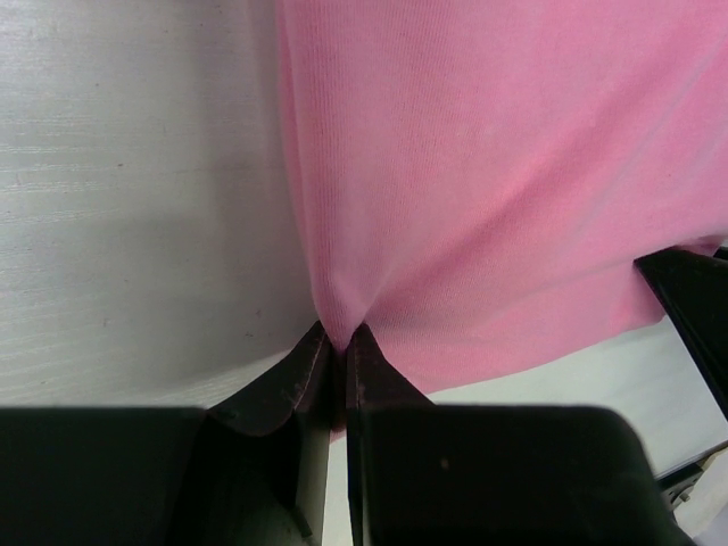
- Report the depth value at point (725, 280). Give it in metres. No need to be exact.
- About 0.17 metres
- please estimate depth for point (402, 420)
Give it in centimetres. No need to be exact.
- About 4 centimetres
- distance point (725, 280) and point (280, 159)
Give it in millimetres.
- About 179 millimetres
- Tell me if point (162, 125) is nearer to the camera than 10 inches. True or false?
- True
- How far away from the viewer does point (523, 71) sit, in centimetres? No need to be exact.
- About 12 centimetres
